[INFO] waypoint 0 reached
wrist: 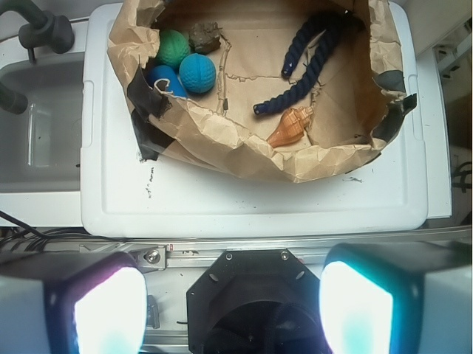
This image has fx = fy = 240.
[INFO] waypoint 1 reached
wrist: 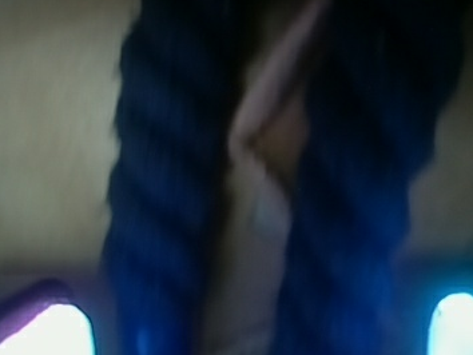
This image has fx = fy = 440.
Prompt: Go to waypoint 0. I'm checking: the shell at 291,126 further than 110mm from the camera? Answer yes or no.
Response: Yes.

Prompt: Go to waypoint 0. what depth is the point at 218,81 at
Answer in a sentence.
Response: The camera is 281mm from the point at 218,81.

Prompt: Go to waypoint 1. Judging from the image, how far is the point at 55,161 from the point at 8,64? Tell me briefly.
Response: Around 22mm, point to point.

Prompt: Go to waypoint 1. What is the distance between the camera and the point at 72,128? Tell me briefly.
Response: 90mm or so.

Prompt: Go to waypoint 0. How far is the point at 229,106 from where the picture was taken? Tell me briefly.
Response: Somewhere near 279mm.

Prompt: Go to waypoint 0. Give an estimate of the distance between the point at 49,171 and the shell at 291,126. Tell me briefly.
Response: About 295mm, straight-line.

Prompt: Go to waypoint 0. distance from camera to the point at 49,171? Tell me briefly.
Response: Maybe 293mm.

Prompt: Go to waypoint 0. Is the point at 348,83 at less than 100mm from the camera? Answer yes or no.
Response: No.

